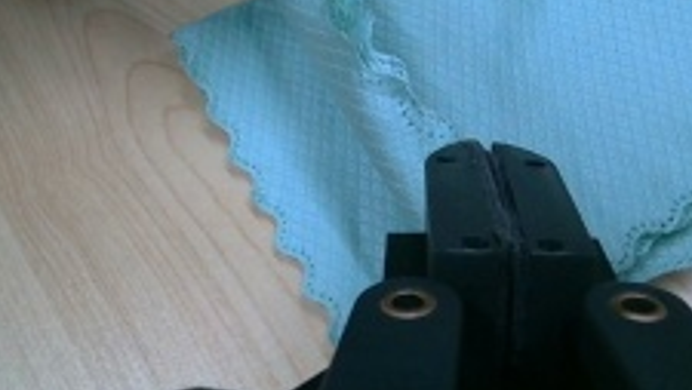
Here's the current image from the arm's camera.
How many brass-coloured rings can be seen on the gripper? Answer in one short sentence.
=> There are two brass-coloured rings on the gripper.
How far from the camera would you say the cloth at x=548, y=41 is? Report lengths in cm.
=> 15.0
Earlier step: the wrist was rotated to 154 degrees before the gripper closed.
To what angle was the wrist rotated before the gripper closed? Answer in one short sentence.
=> The wrist was rotated to 154 degrees.
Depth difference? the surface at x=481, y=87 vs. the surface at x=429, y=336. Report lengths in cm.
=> 7.9
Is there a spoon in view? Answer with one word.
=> No
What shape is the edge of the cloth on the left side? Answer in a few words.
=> Wavy and scalloped
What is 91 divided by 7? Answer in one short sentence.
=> 91 divided by 7 is 13.
